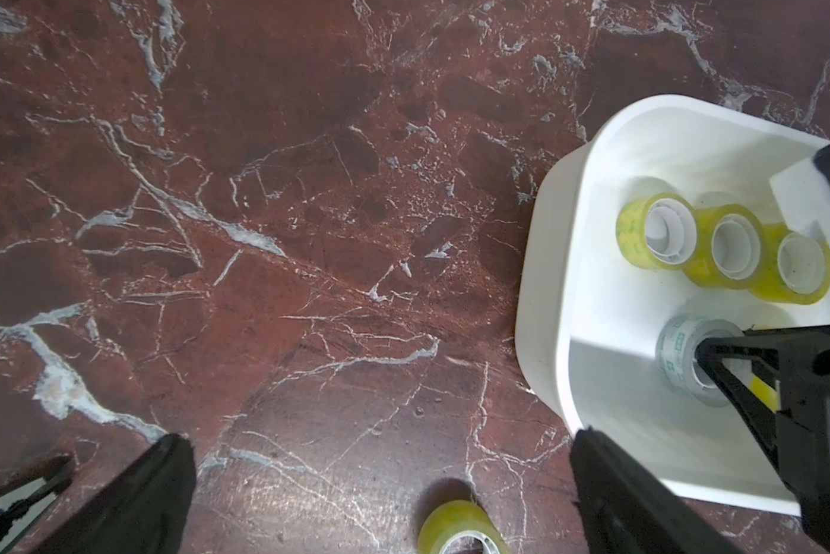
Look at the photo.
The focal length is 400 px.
**Which way, right or left in the camera view, would the yellow roll at 795,279 need to slide to close the horizontal gap with the tape roll at 657,235?**
Left

**Is it untrue that the yellow roll at 795,279 is not left of the tape roll at 657,235?**
No

